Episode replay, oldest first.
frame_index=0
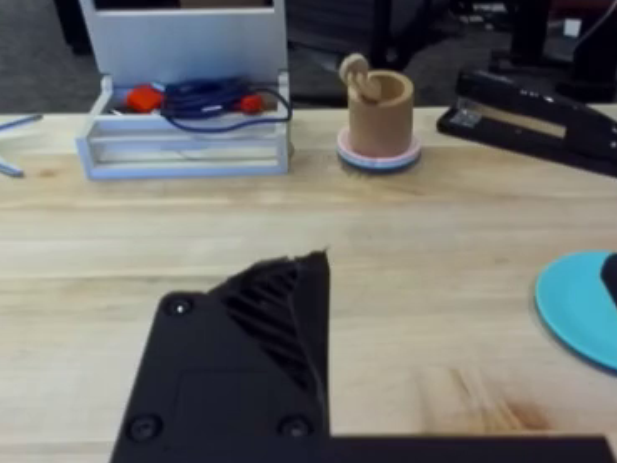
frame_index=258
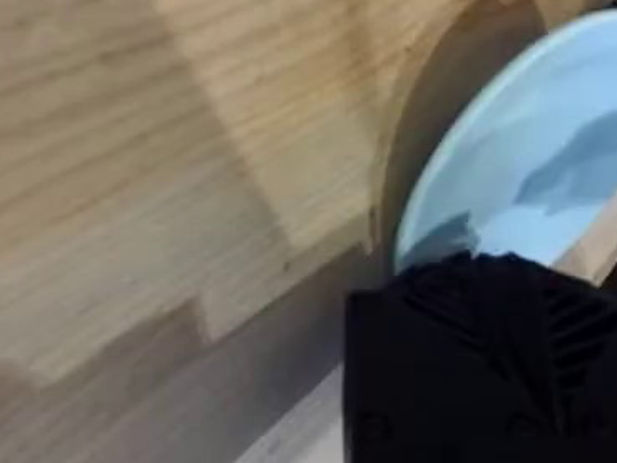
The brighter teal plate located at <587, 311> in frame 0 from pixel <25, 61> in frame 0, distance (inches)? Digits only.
131.9
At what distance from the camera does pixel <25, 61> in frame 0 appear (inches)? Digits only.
124.9
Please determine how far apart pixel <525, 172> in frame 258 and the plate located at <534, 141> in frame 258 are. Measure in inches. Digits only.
0.4
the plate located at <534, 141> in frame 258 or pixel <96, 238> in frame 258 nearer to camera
pixel <96, 238> in frame 258
